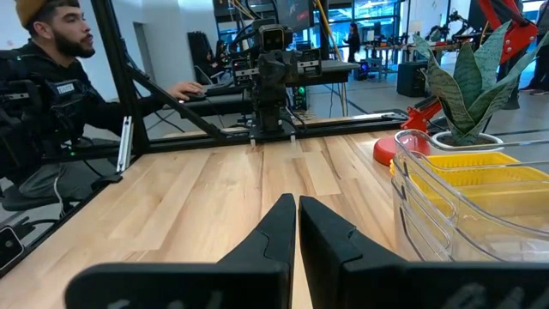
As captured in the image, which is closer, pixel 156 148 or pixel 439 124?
pixel 439 124

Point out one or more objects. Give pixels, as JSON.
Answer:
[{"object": "person", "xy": [47, 77]}]

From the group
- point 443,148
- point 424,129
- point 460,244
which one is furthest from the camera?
point 424,129

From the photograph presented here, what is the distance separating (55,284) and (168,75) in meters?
4.640

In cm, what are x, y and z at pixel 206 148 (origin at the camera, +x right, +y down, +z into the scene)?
(-18.2, -2.3, 75.2)

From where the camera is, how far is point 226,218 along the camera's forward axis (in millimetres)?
433

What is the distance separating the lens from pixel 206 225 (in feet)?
1.379

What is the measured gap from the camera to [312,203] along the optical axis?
0.095m

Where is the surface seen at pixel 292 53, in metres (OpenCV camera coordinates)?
(0.036, -0.196, 0.531)

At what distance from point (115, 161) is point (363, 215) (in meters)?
0.644

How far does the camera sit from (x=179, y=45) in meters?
4.322

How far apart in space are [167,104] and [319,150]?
40.4 centimetres

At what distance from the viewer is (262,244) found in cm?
6.6

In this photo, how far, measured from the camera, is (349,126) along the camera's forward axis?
76.9 cm

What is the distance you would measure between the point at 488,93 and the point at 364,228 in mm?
252

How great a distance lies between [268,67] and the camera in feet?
1.772

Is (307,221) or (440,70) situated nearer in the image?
(307,221)

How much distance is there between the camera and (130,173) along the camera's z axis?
0.640m
